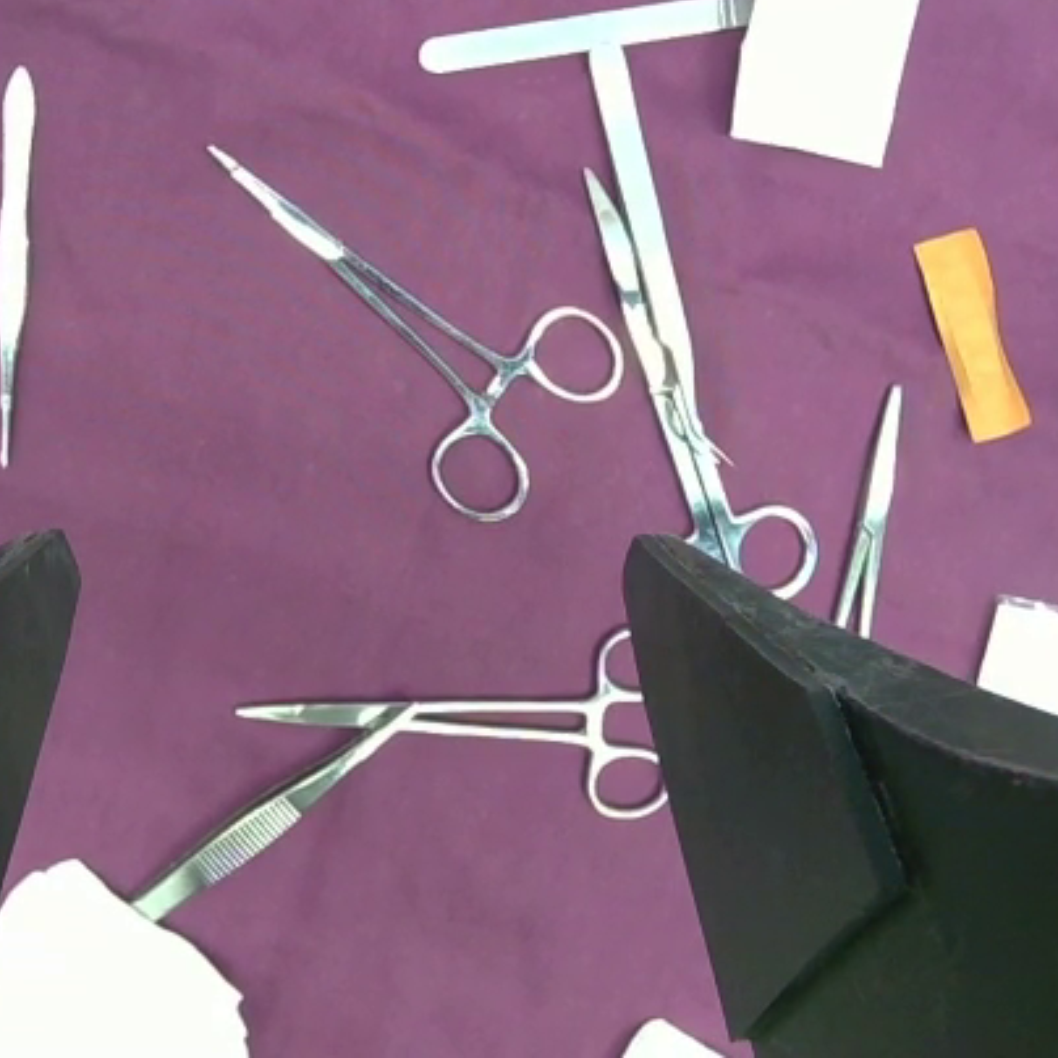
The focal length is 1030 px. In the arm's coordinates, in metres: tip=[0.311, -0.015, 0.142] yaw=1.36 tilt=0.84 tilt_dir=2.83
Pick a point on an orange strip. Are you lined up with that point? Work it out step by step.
Orange strip: pixel (970, 331)
Going straight down, the gripper lands at: (313, 478)
Gap right in the image ≈ 0.190 m
Gap up in the image ≈ 0.039 m
Image right, in the arm's axes = (cos(yaw), sin(yaw)) = (cos(1.36), sin(1.36)) = (0.209, 0.978)
Image up, in the arm's axes = (-sin(yaw), cos(yaw)) = (-0.978, 0.209)
Move = gap right × image right + gap up × image up = 0.190 × (0.209, 0.978) + 0.039 × (-0.978, 0.209) = (0.002, 0.194) m
Target = tip + move = (0.311, -0.015) + (0.002, 0.194) = (0.313, 0.179) m
Length of the move = √(0.002² + 0.194²) = 0.194 m
Lined up (within 0.02 m)? 0.194 ≥ 0.02, so no
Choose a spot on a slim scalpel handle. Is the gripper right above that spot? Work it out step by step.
Slim scalpel handle: pixel (11, 263)
Going straight down, the gripper lands at: (313, 478)
Gap right in the image ≈ -0.078 m
Gap up in the image ≈ 0.057 m
Image right, in the arm's axes = (cos(yaw), sin(yaw)) = (cos(1.36), sin(1.36)) = (0.209, 0.978)
Image up, in the arm's axes = (-sin(yaw), cos(yaw)) = (-0.978, 0.209)
Move = gap right × image right + gap up × image up = -0.078 × (0.209, 0.978) + 0.057 × (-0.978, 0.209) = (-0.072, -0.064) m
Target = tip + move = (0.311, -0.015) + (-0.072, -0.064) = (0.239, -0.079) m
Length of the move = √((-0.072)² + (-0.064)²) = 0.096 m
Lined up (within 0.02 m)? 0.096 ≥ 0.02, so no
